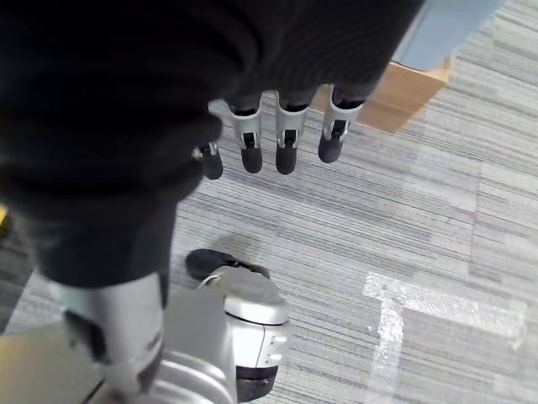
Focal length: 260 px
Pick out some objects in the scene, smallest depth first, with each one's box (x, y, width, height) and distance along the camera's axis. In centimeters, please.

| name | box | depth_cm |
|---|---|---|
| brown cardboard box | [312, 58, 139, 74] | 52.7 |
| clear tape strip | [363, 273, 164, 131] | 57.4 |

